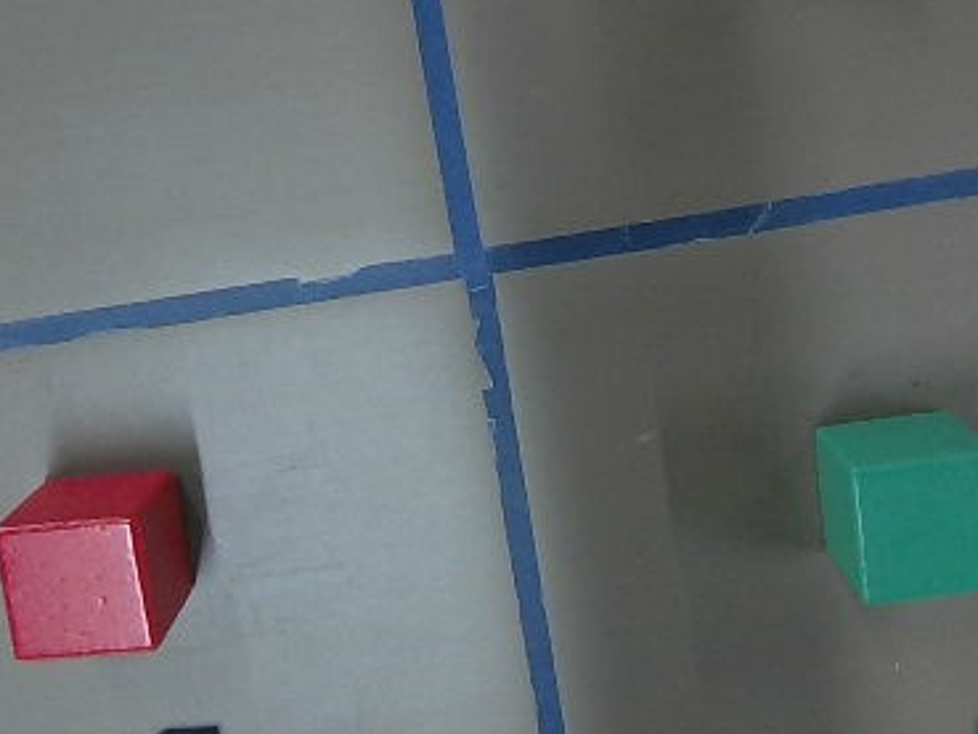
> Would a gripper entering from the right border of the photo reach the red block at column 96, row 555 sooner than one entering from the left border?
No
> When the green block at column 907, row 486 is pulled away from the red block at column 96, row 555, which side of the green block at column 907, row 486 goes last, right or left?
Left
